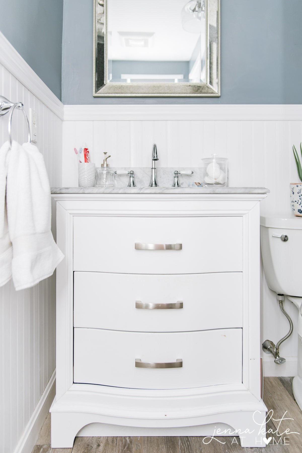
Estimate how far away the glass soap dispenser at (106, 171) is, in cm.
135.4
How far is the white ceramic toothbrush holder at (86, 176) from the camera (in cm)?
124.3
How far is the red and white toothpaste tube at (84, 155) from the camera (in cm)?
126.7
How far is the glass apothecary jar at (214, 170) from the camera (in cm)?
125.3
